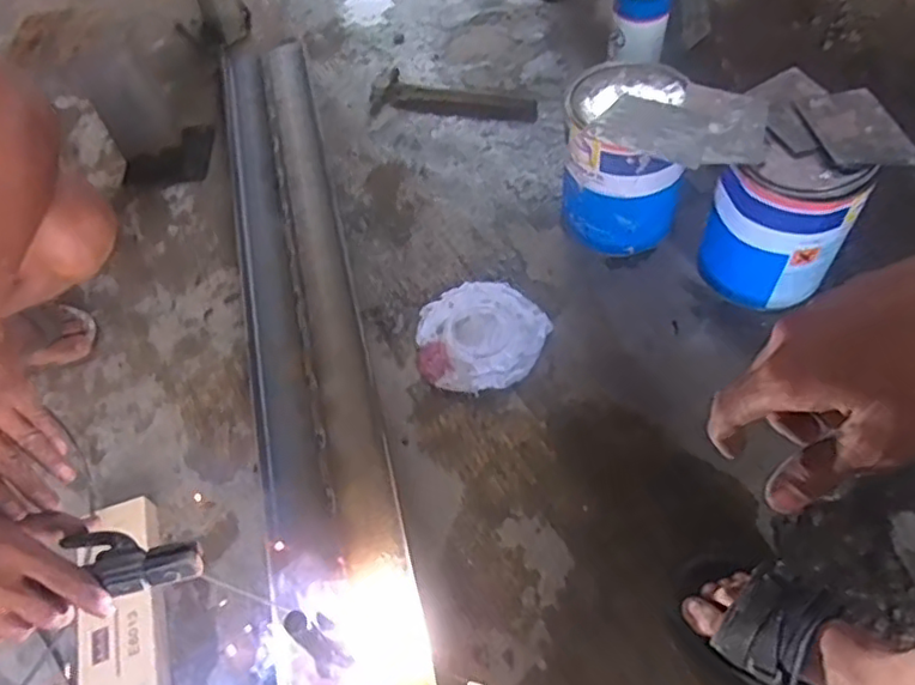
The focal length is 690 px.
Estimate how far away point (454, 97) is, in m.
1.21
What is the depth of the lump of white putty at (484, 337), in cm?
96.2
